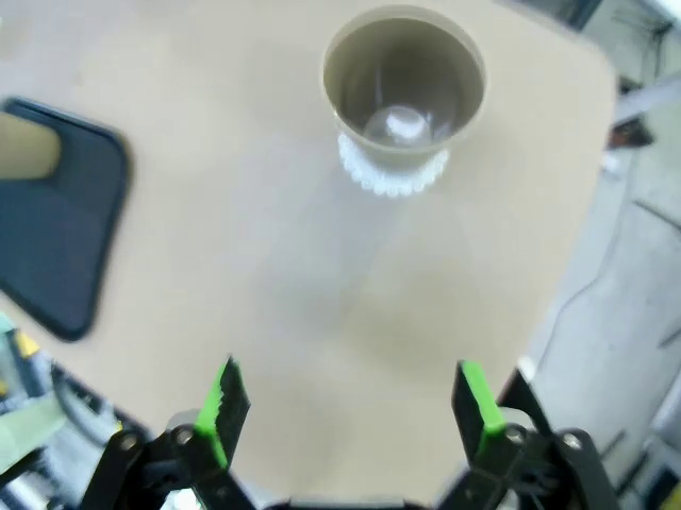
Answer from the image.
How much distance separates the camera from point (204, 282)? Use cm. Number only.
35.9

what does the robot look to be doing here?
It seems to be handling cups on a table, moving them between the dark tray and the white coaster.

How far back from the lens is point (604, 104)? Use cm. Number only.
29.4

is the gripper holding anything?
No, there's nothing between the jaws.

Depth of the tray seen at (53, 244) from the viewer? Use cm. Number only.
37.2

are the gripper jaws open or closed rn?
open

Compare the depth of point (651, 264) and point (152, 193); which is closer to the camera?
point (152, 193)

